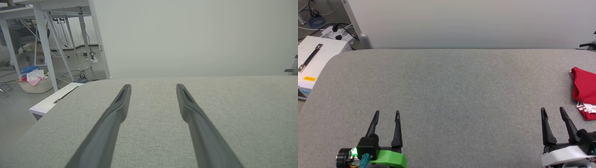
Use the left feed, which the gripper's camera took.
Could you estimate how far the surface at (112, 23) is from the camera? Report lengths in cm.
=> The surface at (112, 23) sits about 61.7 centimetres away.
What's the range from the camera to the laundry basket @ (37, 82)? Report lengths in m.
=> Estimated at 1.055 metres.
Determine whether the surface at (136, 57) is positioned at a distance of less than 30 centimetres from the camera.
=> Nope.
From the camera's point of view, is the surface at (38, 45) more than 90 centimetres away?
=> Yep.
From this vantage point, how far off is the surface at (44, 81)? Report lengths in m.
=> Close to 1.098 metres.
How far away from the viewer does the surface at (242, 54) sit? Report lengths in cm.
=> About 64.7 centimetres from the camera.
